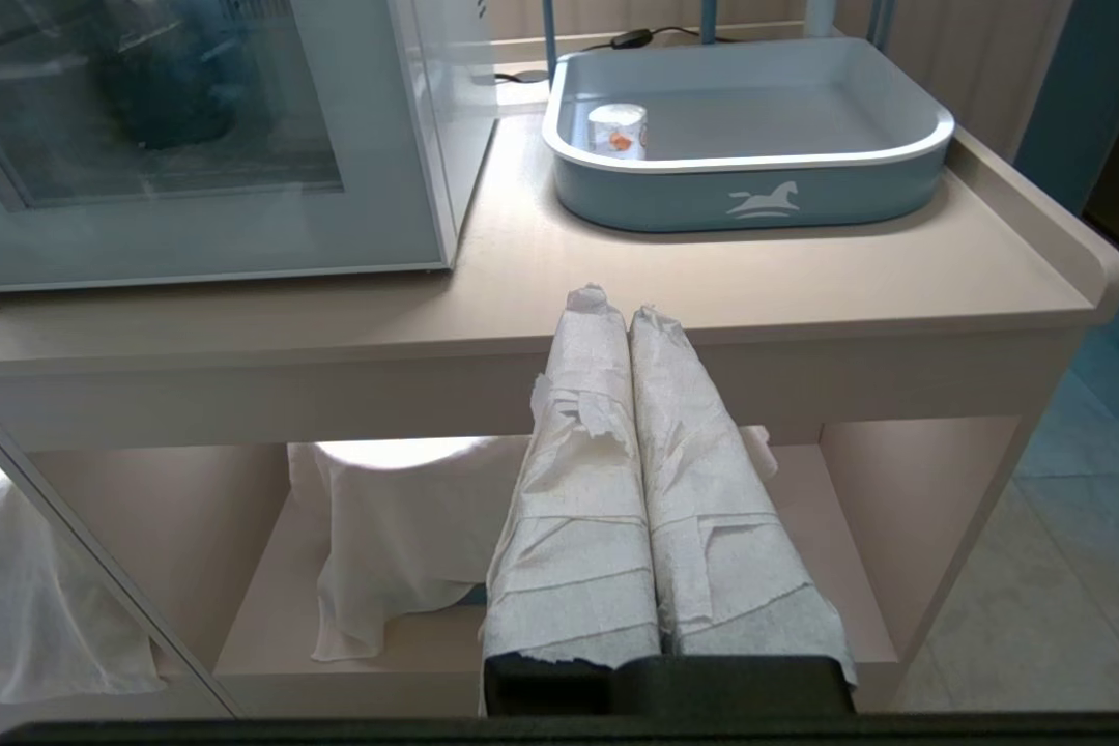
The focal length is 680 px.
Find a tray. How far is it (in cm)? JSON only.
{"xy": [797, 133], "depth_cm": 69.2}
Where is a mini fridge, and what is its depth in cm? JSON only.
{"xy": [156, 141], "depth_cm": 45.0}
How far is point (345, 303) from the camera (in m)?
0.50
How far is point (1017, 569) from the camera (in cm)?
127.9
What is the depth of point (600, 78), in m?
0.79
